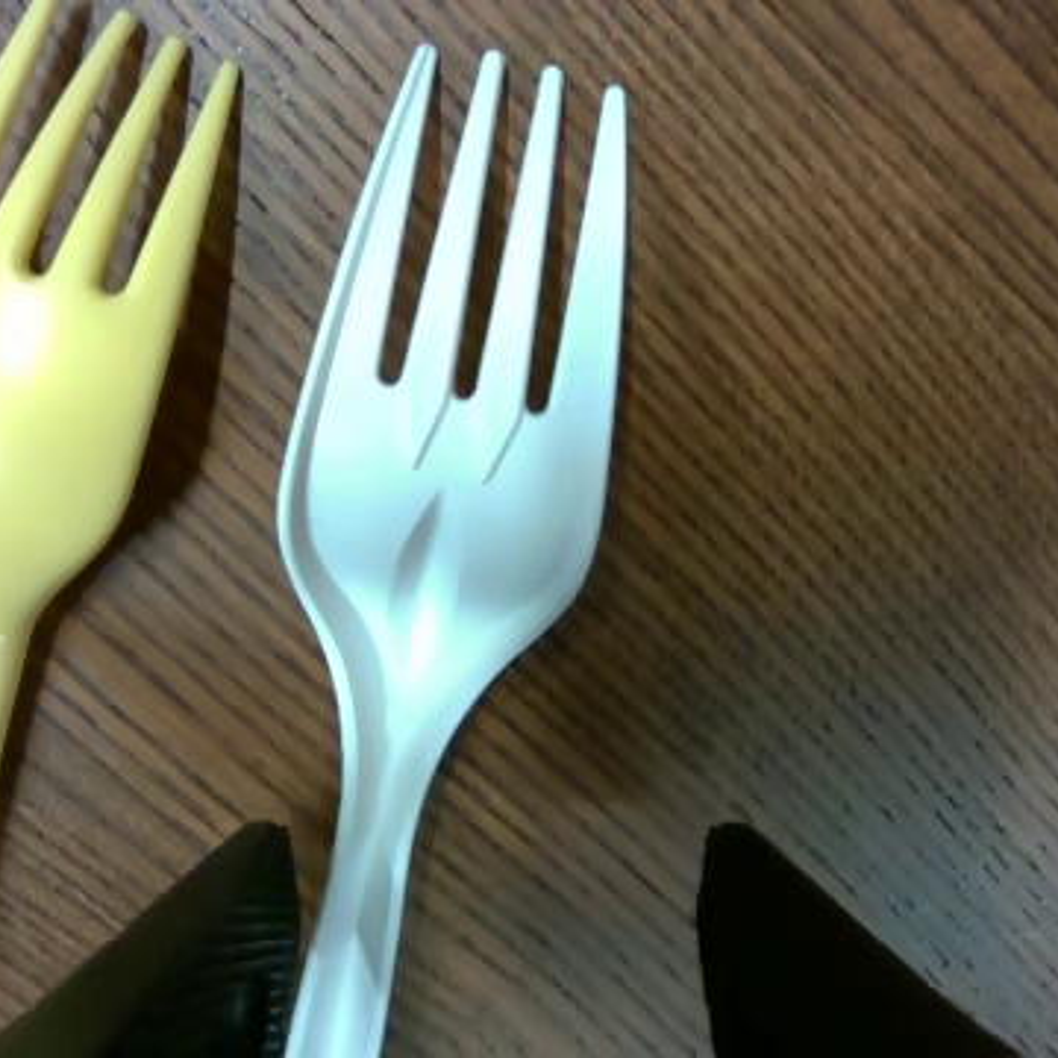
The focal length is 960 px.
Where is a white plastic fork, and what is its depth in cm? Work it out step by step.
Location: (442, 486)
Edge pixels: (281, 528), (573, 598)
Size in the image = √((573 − 281)² + (598 − 528)²) = 300 px
Physical size ≈ 3.0 cm
Distance from the camera = focal length × physical size ÷ size in the image = 960 × 3.0 ÷ 300 = 9.6 cm
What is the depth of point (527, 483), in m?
0.093
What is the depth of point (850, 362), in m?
0.099
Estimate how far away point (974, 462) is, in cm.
10.2
